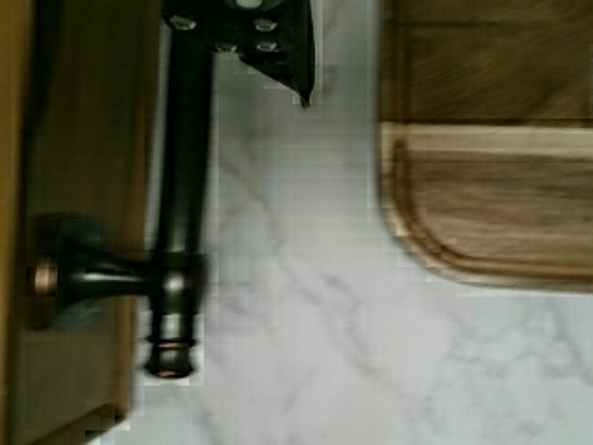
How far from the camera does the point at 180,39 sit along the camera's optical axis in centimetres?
26.3

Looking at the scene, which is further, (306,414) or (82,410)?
(306,414)

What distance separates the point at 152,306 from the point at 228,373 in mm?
96

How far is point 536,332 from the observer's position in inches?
12.34

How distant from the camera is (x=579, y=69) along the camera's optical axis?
0.302 metres

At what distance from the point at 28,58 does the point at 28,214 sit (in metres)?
0.059

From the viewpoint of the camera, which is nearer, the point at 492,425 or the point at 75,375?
the point at 75,375

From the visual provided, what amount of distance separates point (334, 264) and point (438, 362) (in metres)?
0.081

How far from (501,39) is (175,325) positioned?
0.227 metres

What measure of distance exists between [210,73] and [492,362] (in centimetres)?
21.6

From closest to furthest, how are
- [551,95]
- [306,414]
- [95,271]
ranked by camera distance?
[95,271] < [551,95] < [306,414]

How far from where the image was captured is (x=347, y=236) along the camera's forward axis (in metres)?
0.330

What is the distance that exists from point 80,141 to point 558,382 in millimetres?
278

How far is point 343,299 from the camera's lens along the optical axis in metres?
0.329

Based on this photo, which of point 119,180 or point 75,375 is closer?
point 75,375

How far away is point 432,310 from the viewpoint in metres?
0.322

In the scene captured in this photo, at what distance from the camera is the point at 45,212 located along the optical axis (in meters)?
0.245

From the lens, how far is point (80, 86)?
26.4cm

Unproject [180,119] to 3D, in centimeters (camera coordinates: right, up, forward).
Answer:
(-5.2, 4.6, 26.0)

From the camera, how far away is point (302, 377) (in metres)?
0.330

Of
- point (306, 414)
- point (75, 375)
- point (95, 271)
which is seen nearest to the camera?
point (95, 271)

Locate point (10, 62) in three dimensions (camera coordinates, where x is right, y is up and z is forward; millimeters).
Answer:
(-107, 60, 224)

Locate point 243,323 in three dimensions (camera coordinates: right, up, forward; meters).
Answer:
(-0.030, -0.059, 0.336)
